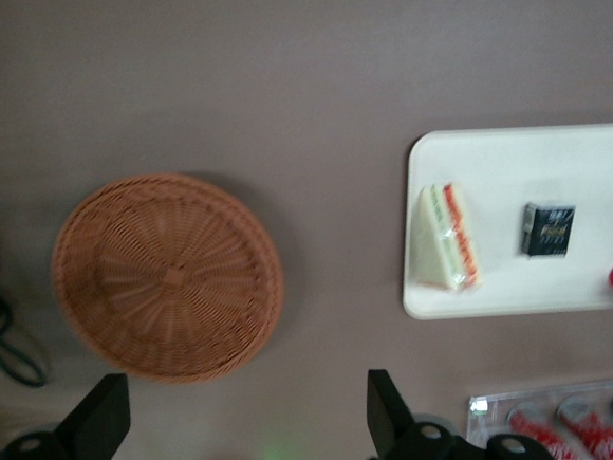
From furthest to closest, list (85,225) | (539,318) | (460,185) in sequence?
(539,318) → (460,185) → (85,225)

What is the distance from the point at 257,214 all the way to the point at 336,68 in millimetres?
210

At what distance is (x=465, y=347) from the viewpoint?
63.4 cm

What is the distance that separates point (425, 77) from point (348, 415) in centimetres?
51.8

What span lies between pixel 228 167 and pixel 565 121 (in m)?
0.445

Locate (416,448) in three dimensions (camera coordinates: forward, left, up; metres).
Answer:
(0.099, -0.027, -0.054)

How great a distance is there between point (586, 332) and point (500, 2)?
1.633 ft

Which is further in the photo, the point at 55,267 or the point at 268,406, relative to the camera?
the point at 268,406

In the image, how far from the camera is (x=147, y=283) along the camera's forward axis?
560 mm

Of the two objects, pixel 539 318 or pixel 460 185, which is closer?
pixel 460 185

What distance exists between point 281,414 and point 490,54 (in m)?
0.596

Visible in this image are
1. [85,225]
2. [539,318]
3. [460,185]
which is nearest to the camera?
[85,225]

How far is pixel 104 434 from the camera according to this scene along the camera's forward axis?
0.407 feet

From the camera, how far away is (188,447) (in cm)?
66.0

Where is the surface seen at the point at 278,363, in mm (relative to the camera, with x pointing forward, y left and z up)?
(624, 43, -205)

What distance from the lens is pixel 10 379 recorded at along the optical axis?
0.607 m

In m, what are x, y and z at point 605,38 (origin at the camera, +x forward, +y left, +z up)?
(0.514, -0.367, 0.235)

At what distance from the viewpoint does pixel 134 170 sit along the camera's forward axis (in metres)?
0.529

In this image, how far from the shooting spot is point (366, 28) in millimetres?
496

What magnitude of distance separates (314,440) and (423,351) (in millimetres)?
236

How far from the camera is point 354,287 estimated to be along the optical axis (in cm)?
59.5

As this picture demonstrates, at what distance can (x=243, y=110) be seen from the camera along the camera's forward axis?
0.516 metres

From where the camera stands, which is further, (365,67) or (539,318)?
(539,318)
